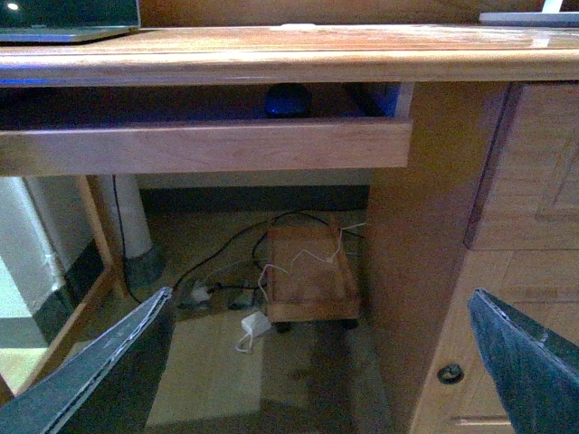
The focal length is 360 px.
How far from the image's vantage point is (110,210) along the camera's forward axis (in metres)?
1.06

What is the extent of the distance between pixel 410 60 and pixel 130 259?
1.06 metres

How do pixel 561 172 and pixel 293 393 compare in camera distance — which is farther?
pixel 293 393

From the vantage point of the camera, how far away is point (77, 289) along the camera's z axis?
3.370 ft

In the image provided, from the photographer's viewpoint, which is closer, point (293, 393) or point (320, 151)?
point (320, 151)

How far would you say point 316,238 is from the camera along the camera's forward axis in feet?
4.12

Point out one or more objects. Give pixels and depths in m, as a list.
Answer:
- wooden box (309, 272): 1.098 m
- mouse (288, 100): 0.352 m
- pull-out tray (209, 146): 0.343 m
- drawer cabinet (516, 227): 0.416 m

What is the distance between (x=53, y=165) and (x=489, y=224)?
47.5 centimetres

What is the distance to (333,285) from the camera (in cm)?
104.7

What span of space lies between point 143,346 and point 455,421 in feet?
2.33

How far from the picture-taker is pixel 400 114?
1.143 feet

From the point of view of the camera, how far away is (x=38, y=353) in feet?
2.94

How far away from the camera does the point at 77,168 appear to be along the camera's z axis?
356 millimetres

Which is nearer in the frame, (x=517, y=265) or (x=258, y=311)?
(x=517, y=265)

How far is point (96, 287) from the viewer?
1.06 m

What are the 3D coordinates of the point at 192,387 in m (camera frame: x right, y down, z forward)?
(-0.236, 0.402, 0.866)

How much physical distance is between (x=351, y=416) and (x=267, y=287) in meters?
0.41

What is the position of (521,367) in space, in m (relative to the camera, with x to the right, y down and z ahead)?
(0.053, 0.033, 0.081)
